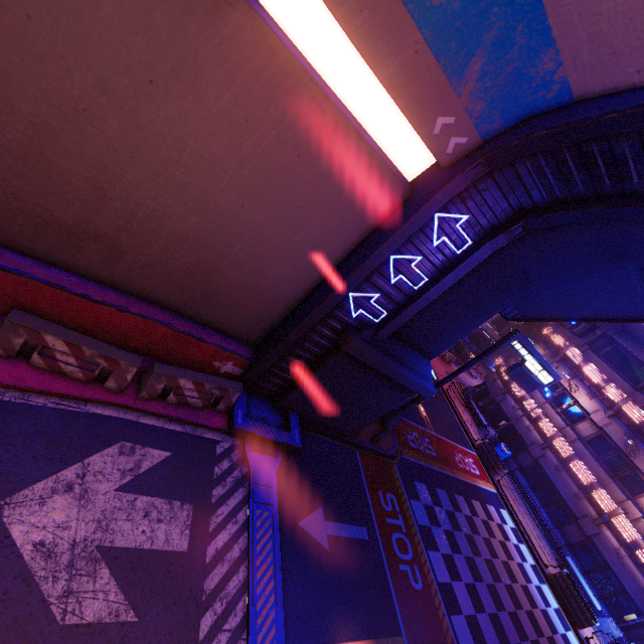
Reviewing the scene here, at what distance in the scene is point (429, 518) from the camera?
44.1 ft

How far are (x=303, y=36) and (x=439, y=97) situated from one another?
2666mm

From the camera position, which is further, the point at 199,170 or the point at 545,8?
the point at 199,170

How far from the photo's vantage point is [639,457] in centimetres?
1995

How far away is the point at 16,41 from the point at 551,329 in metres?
32.8

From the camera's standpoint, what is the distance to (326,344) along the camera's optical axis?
9789 millimetres

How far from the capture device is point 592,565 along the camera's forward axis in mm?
19844

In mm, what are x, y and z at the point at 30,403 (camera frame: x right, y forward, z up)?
(-5725, 6328, -1592)

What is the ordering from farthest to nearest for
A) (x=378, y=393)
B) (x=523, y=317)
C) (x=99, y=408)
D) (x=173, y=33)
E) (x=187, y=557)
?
(x=523, y=317), (x=378, y=393), (x=99, y=408), (x=187, y=557), (x=173, y=33)

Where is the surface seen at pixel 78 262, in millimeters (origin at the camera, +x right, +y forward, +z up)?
(-5357, 7098, 1320)

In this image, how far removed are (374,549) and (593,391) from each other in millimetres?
22059

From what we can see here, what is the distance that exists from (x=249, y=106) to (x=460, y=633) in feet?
52.1

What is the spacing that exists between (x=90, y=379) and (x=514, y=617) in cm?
1799

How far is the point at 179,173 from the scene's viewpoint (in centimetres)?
639

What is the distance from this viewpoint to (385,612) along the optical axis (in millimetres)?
8977

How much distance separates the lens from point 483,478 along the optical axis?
818 inches

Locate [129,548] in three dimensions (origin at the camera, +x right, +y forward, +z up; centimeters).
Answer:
(-356, 595, -419)

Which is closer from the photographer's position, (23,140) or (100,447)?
(23,140)

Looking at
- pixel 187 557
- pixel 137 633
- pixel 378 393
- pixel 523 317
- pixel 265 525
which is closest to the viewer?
pixel 137 633

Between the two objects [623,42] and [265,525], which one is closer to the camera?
[623,42]

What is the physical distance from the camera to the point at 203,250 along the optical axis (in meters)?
7.68

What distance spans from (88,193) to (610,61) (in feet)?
29.1

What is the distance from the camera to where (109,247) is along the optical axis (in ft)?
23.1
